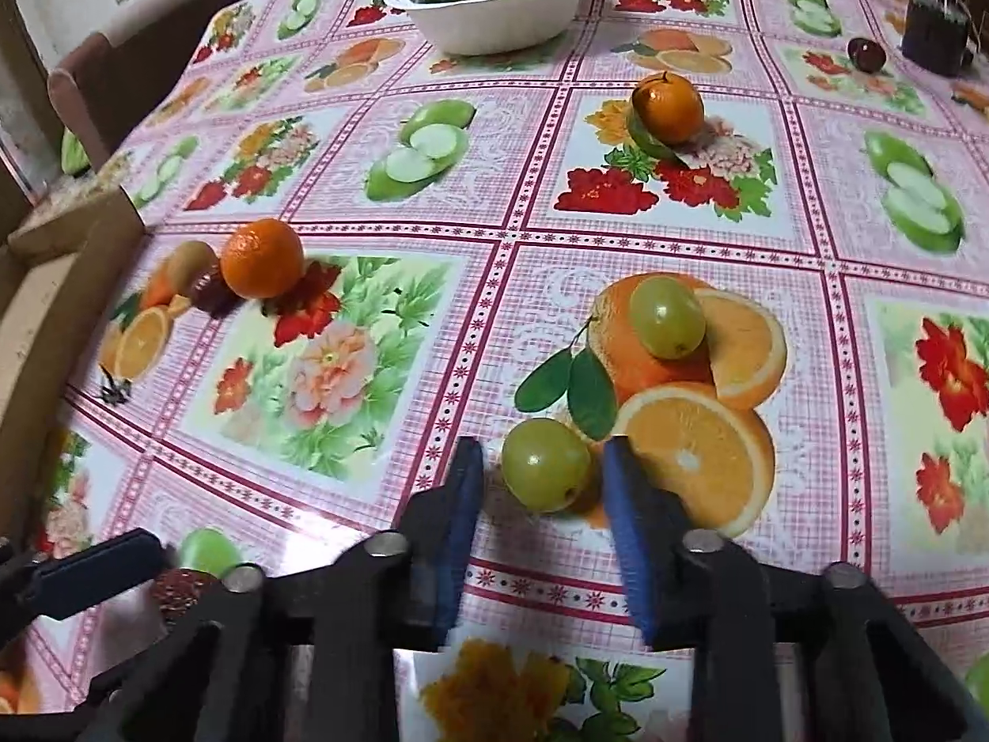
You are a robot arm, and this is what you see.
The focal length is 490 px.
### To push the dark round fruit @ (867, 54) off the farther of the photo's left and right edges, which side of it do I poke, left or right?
right

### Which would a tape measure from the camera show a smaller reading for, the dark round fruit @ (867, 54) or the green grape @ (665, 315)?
the green grape

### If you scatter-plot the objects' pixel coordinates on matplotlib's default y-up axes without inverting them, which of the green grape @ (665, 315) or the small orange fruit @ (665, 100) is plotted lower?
the small orange fruit

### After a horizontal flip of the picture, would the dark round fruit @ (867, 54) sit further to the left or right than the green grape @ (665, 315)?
left

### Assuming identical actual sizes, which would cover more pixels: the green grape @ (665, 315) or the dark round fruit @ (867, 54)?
the green grape

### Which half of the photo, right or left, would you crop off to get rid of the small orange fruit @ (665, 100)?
right

